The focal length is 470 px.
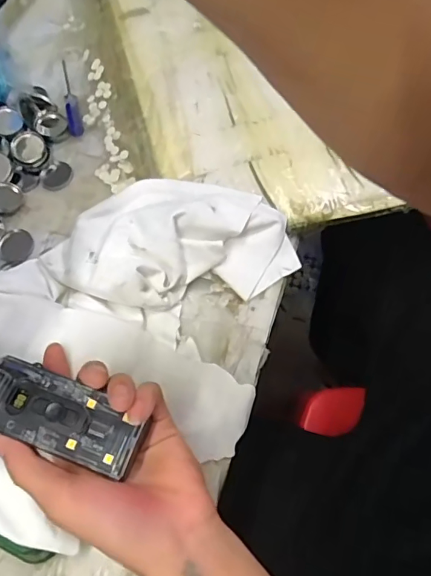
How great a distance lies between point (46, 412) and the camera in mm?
281

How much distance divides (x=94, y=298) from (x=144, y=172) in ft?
0.441

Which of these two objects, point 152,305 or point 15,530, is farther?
point 152,305

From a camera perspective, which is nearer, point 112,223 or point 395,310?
point 112,223

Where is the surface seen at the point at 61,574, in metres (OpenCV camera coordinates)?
(-0.105, 0.195, 0.335)

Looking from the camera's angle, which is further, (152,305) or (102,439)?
(152,305)

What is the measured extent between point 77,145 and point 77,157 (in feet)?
0.048

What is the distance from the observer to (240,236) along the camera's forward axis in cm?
39.7

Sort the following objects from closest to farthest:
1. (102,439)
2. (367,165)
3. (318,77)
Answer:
(318,77)
(367,165)
(102,439)

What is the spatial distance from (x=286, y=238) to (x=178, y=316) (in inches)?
4.62

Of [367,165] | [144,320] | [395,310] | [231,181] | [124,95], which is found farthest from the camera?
[395,310]

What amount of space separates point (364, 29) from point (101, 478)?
0.834 ft

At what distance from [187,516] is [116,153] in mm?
332

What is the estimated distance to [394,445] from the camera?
1.531 ft

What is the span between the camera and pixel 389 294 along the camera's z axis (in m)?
0.768

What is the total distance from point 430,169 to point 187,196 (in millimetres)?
222

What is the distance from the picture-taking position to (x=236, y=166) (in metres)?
0.433

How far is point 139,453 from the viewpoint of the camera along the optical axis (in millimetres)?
302

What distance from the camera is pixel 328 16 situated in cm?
14.8

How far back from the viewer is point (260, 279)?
40.7 cm

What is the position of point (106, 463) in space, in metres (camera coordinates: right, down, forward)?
(-0.062, 0.100, 0.276)

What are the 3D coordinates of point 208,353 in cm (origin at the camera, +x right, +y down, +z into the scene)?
(-0.5, 5.3, 38.9)

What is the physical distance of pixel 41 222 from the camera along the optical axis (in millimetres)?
444
